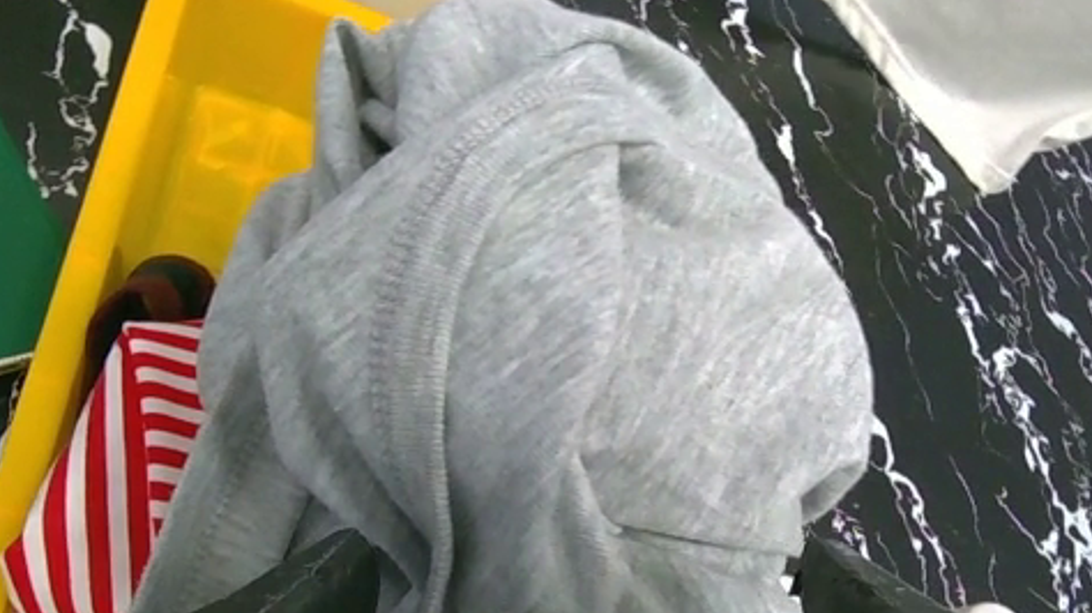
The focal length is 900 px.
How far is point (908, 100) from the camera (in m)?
0.631
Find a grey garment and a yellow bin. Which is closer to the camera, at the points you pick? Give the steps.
Grey garment: pixel (537, 337), depth ~ 14.4 cm
Yellow bin: pixel (215, 107), depth ~ 37.8 cm
Compare the depths: 14.4 < 37.8
Answer: grey garment
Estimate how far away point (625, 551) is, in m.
0.173
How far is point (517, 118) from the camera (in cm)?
15.4
